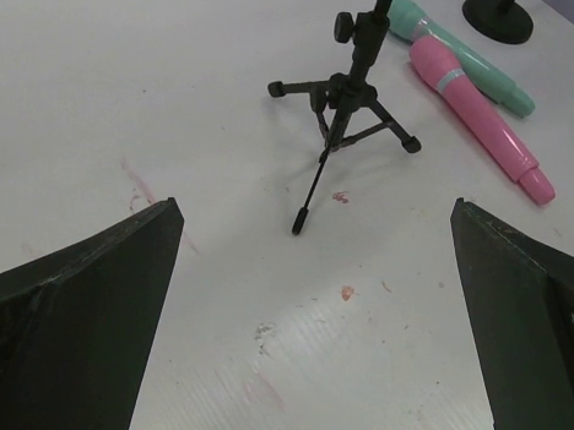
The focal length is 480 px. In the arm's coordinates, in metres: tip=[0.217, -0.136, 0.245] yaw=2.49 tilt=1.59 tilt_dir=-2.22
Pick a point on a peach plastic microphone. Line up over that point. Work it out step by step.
Peach plastic microphone: pixel (434, 61)
Spot straight below the gripper: (244, 405)
Gap right in the picture ≈ 0.172 m
Gap up in the picture ≈ 0.364 m
Picture right, in the arm's axes = (cos(yaw), sin(yaw)) = (cos(2.49), sin(2.49)) = (-0.795, 0.606)
Picture up, in the arm's axes = (-sin(yaw), cos(yaw)) = (-0.606, -0.795)
Move = gap right * picture right + gap up * picture up = 0.172 * (-0.795, 0.606) + 0.364 * (-0.606, -0.795) = (-0.357, -0.185) m
New position = tip + move = (0.217, -0.136) + (-0.357, -0.185) = (-0.140, -0.321) m
Distance to move = sqrt((-0.357)^2 + (-0.185)^2) = 0.402 m
Lined up before moving (within 0.02 m)? 0.402 >= 0.02, so no
